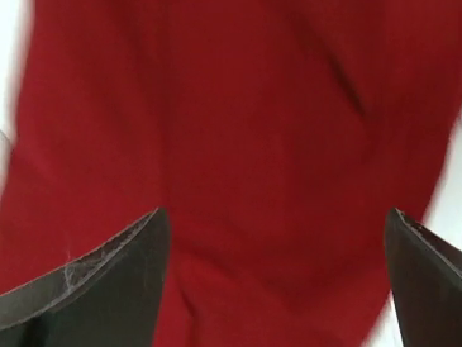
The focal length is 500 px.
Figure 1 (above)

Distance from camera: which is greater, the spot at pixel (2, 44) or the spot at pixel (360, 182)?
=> spot at pixel (2, 44)
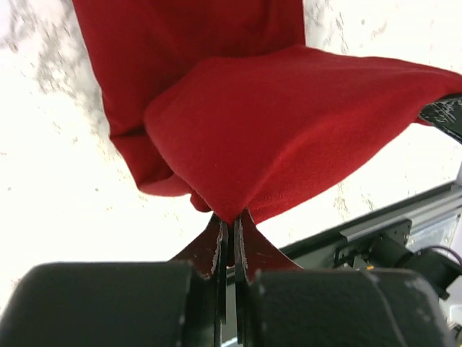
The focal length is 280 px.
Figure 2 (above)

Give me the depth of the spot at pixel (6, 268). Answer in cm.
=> 27.4
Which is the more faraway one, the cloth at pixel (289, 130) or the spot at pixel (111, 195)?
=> spot at pixel (111, 195)
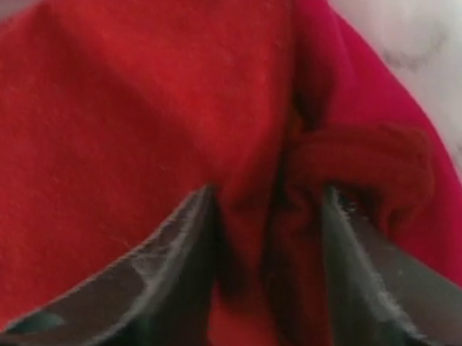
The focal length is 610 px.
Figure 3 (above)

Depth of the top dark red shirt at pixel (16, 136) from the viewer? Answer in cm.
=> 16.4
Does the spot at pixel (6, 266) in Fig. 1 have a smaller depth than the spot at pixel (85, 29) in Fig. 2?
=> no
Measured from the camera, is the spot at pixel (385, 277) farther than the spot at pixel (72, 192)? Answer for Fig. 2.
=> no
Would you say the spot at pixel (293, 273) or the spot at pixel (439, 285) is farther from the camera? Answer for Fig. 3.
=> spot at pixel (293, 273)
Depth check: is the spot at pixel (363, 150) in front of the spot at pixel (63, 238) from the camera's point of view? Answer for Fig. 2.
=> yes
